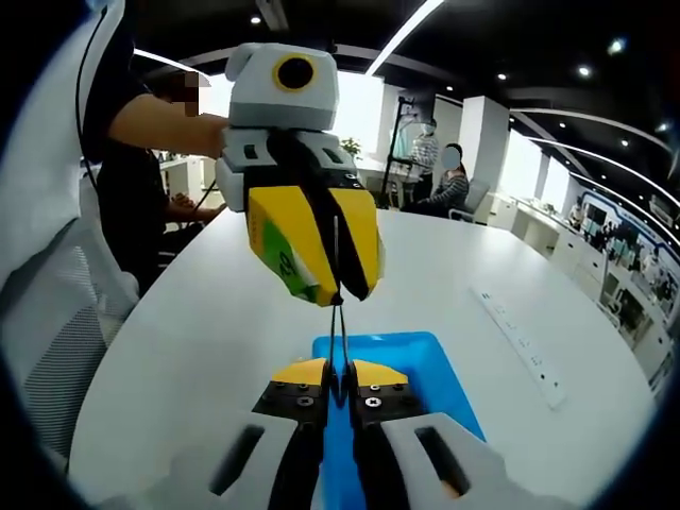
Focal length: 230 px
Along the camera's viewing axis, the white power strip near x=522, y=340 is 26.0 cm out.
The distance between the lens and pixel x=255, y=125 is 12.2 cm.
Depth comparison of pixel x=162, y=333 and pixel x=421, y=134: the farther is pixel x=421, y=134.
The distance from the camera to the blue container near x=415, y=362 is 21.4 cm.
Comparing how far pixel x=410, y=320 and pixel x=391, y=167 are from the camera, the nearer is pixel x=410, y=320.
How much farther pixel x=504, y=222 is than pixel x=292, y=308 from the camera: 216.5 cm.
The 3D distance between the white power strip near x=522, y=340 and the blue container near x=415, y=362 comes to 22.1 cm.
